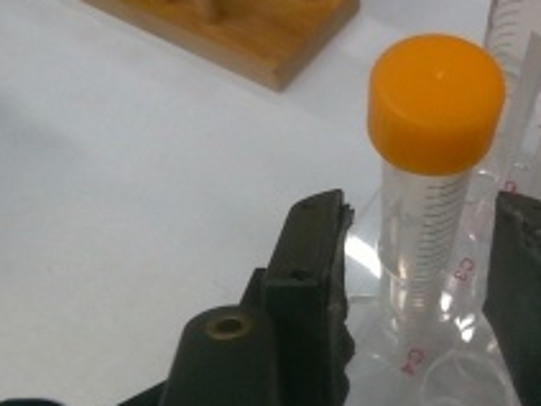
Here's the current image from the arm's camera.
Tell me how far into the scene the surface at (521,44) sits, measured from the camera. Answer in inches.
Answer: 4.5 inches
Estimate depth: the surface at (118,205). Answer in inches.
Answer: 9.1 inches
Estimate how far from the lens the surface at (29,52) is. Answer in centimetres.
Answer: 29.3 centimetres
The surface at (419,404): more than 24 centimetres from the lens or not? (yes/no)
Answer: no
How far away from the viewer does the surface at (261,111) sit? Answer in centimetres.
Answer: 24.8 centimetres
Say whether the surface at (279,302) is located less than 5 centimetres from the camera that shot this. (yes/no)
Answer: no
